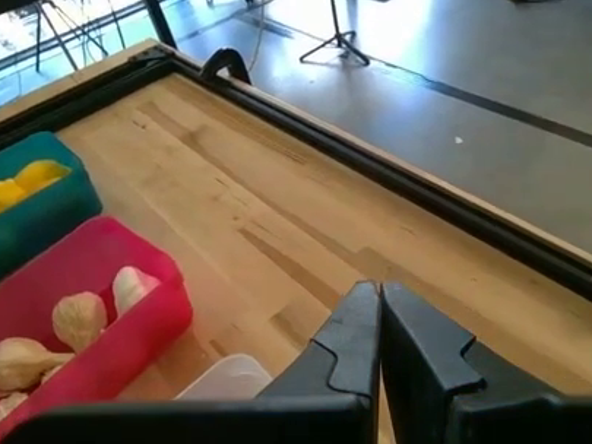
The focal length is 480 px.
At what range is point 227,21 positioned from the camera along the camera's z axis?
10.788 feet

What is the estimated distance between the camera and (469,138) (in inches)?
73.54

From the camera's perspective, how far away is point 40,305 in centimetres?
43.8

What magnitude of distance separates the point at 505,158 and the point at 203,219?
1531mm

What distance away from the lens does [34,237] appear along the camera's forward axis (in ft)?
1.711

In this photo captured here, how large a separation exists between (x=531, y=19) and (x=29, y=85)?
2939mm

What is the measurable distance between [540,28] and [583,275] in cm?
251.8

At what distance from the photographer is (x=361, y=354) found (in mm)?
69

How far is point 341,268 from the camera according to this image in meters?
0.428

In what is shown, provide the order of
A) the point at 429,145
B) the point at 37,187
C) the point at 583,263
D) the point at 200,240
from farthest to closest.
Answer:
1. the point at 429,145
2. the point at 37,187
3. the point at 200,240
4. the point at 583,263

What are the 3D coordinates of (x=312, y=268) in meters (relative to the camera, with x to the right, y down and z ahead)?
(0.016, 0.042, 0.436)

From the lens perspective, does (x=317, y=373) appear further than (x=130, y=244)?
No

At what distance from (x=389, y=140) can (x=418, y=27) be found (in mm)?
1082

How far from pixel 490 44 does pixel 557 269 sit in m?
2.351

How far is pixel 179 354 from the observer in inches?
15.88

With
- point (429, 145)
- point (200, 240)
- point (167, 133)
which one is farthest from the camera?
point (429, 145)

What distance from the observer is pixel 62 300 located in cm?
42.1

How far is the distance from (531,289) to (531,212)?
1.308 meters

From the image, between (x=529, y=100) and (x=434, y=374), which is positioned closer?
(x=434, y=374)

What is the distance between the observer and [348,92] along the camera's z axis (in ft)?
7.607

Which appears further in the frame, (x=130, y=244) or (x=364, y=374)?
(x=130, y=244)

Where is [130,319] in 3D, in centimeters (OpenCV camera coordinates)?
(-12.1, 7.2, 36.3)

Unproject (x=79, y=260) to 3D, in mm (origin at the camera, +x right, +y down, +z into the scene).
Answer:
(-195, 35, 451)
